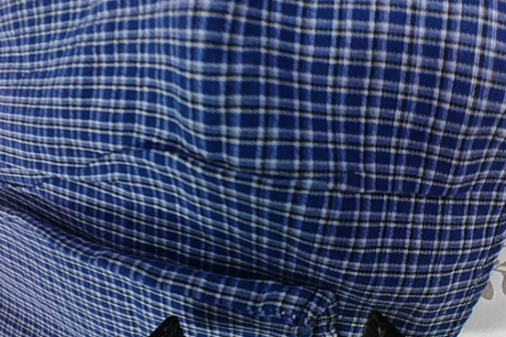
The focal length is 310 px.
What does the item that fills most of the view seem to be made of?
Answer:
It seems to be made of woven fabric.
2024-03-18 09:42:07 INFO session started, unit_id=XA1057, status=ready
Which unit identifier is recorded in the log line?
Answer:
The recorded unit identifier is XA1057.
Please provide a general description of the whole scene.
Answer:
The view is almost entirely filled by a blue checked fabric with pale and dark lines, which lies in folds and creases. Two dark tips are visible at the bottom edge, and a pale surface with a grey leaf-like pattern appears at the lower right.
lateral delta fingertips to the shirt at 249,91
I need it in centimeters.
Answer:
Approximately 0.6 centimetres to the left.
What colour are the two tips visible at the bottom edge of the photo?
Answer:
The two tips are black.
How far ahead of the fingertips, along the gripper's axis, is the shirt at 249,91 in centimeters?
Answer:
The shirt at 249,91: 1.2 centimetres.
